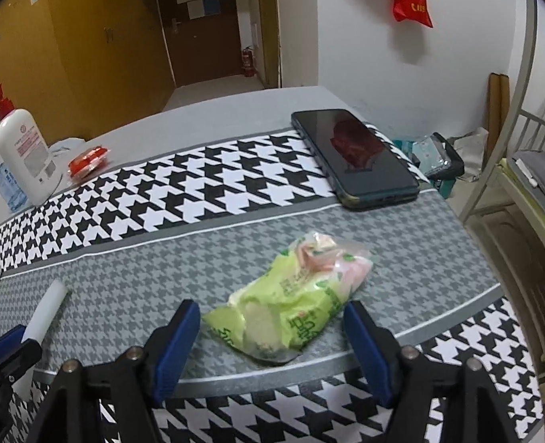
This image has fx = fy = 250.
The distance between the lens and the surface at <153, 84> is 86.5 in.
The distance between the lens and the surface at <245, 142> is 10.1 in.
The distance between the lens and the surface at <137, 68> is 67.8 in.
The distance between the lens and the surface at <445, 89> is 42.6 in.
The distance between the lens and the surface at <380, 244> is 6.2 in.
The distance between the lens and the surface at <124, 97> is 59.2 in.
